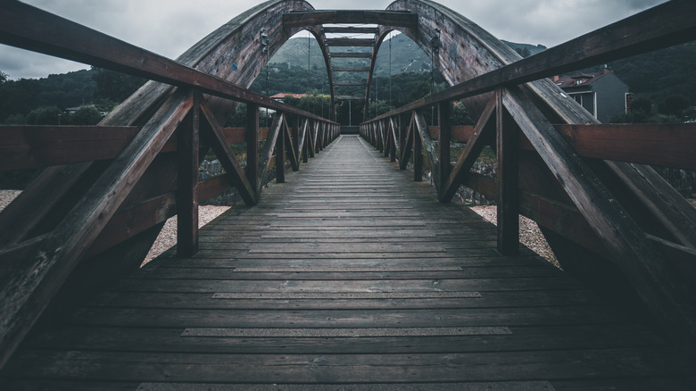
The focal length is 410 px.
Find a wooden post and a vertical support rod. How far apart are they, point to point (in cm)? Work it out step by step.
Wooden post: at (187, 181), depth ≈ 273.6 cm
Vertical support rod: at (507, 180), depth ≈ 275.4 cm
Gap across the image ≈ 215.9 cm
Depth gap = 275.4 − 273.6 = 1.8 cm
Total distance = √(gap across the image² + depth gap²) = √(215.9² + 1.8²) = 215.9 cm
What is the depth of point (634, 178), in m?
2.233
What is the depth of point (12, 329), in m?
1.934
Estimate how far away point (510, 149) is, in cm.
274.1
